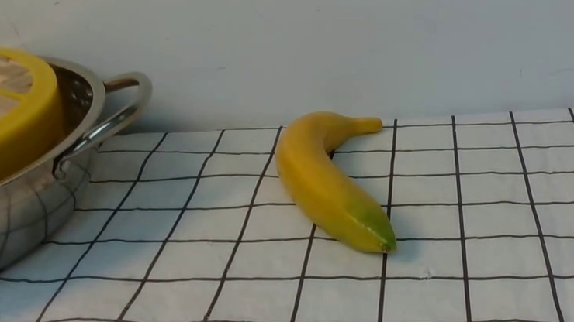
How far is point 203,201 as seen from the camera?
522mm

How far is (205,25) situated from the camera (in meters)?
0.579

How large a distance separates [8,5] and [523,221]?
43.0 centimetres

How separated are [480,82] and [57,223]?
343 millimetres

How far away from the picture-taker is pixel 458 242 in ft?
1.422

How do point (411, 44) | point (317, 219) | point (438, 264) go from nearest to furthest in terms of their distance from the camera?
point (438, 264), point (317, 219), point (411, 44)

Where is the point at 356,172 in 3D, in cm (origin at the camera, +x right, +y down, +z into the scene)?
(5.2, 0.9, 53.0)

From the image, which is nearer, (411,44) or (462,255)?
(462,255)

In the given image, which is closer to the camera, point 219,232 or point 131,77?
point 219,232

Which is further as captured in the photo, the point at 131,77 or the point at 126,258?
the point at 131,77

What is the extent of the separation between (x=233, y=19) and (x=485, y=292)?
11.98 inches

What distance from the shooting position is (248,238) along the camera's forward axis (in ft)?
1.550

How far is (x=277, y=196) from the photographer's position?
1.689 feet

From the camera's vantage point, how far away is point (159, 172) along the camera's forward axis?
571 mm

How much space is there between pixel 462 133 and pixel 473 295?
0.205 m

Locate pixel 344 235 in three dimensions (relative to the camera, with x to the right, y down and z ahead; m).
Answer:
(0.036, 0.047, 0.441)

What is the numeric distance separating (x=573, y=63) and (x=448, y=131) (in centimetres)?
11.5

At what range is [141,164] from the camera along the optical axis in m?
0.586

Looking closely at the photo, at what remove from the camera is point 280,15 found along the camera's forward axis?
566mm

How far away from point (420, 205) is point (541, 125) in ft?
0.502

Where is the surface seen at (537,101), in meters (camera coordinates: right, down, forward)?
(0.211, -0.051, 0.581)

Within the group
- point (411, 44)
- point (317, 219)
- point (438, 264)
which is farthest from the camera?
point (411, 44)

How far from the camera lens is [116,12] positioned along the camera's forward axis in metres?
0.583
